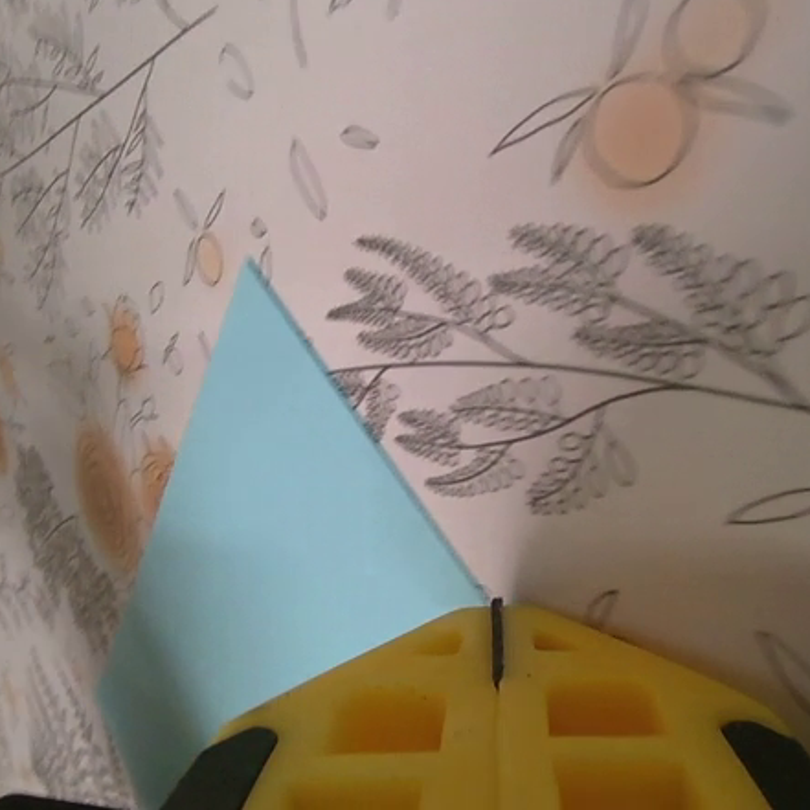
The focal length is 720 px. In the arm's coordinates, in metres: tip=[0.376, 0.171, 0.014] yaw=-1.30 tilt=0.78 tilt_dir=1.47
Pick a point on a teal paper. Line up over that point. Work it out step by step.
Teal paper: at (292, 557)
Going straight down, the gripper lands at: (511, 633)
Offset right in the image ≈ -0.052 m
Offset up in the image ≈ -0.005 m (measured parallel to the ground, though from here the point appears above the landing spot)
Image right, in the arm's axes = (cos(yaw), sin(yaw)) = (cos(-1.30), sin(-1.30)) = (0.267, -0.964)
Image up, in the arm's axes = (-sin(yaw), cos(yaw)) = (0.964, 0.267)
Move = offset right · image right + offset up · image up = -0.052 · (0.267, -0.964) + (-0.005) · (0.964, 0.267) = (-0.019, 0.049) m
Target = tip + move = (0.376, 0.171) + (-0.019, 0.049) = (0.357, 0.220) m
Length of the move = √((-0.019)² + 0.049²) = 0.053 m
Lined up before moving (within 0.02 m)? 0.053 ≥ 0.02, so no
